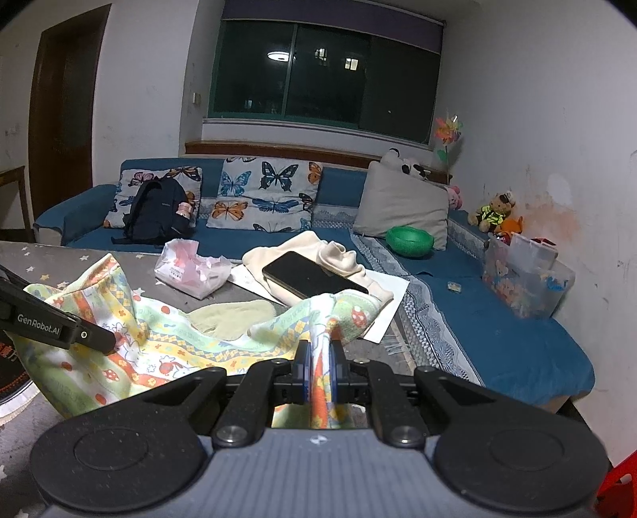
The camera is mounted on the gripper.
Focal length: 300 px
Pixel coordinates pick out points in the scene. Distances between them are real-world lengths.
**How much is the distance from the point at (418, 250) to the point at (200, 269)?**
roughly 130 cm

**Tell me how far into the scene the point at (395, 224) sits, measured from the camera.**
roughly 169 cm

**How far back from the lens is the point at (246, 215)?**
roughly 165 cm

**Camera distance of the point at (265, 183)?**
roughly 167 cm

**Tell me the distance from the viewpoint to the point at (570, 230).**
roughly 101 cm

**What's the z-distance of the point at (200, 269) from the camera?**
roughly 41 cm

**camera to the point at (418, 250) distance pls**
roughly 150 cm

